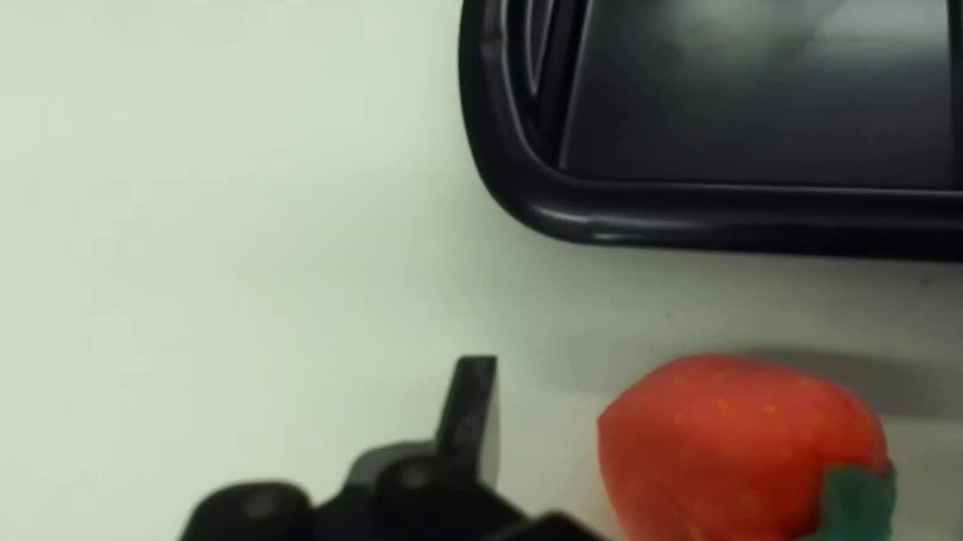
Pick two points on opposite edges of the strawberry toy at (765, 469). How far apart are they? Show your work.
Actual size ≈ 5.4 cm
Endpoints: (600, 477), (891, 463)
Apparent size = √((891 − 600)² + (477 − 463)²) = 291 px
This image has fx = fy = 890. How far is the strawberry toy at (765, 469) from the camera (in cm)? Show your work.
Depth = focal length × actual size / apparent size = 890 × 5.4 / 291 = 16.5 cm
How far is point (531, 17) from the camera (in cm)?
23.2
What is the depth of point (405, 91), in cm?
25.8
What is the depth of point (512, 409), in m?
0.211
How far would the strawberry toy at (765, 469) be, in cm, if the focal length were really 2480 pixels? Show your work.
Depth = focal length × actual size / apparent size = 2480 × 5.4 / 291 = 46.0 cm
